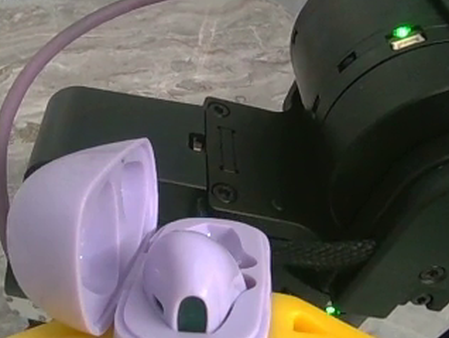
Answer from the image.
At what distance from the camera does the lid at pixel (81, 217) appear, in meters? Leave out the unit.

0.067

the seated lavender earbud at pixel (194, 282) how wide
In meters, please. Leave out the unit.

0.013

For this image, determine the depth of the seated lavender earbud at pixel (194, 282). In meters, please. Leave out the unit.

0.068

